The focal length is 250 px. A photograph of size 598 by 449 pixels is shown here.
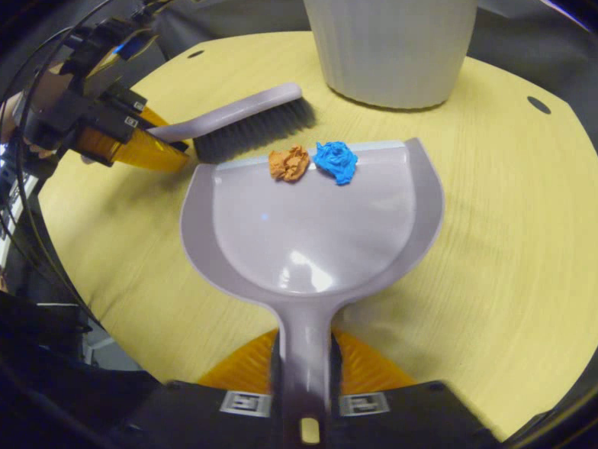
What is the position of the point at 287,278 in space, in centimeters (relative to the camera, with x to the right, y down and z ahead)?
(-1.0, 4.8, 18.9)

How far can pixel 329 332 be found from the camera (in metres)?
0.126

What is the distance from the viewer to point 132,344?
205 mm

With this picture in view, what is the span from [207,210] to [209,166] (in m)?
0.057

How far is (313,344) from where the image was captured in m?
0.118

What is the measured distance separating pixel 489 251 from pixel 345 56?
276 millimetres

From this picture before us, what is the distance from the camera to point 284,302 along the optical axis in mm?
160

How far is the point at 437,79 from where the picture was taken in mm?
203

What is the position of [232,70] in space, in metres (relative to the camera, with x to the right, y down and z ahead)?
(-0.140, -0.353, 0.391)

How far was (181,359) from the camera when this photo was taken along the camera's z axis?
191 millimetres

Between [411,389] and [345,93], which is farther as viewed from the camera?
[345,93]

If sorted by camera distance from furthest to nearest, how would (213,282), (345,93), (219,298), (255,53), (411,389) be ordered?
1. (255,53)
2. (345,93)
3. (219,298)
4. (213,282)
5. (411,389)

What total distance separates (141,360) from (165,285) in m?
0.114

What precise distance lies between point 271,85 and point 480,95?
0.348 metres

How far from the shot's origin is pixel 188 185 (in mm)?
277

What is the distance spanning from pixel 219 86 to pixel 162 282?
386mm

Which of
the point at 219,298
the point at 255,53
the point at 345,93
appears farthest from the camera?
the point at 255,53

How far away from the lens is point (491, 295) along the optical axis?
160 millimetres

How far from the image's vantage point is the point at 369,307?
7.25 inches

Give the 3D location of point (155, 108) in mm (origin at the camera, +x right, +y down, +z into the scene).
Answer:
(-302, -271, 392)

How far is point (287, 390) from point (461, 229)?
20.8 cm

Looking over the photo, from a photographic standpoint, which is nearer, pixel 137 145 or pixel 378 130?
pixel 137 145

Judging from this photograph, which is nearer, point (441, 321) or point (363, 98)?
point (441, 321)
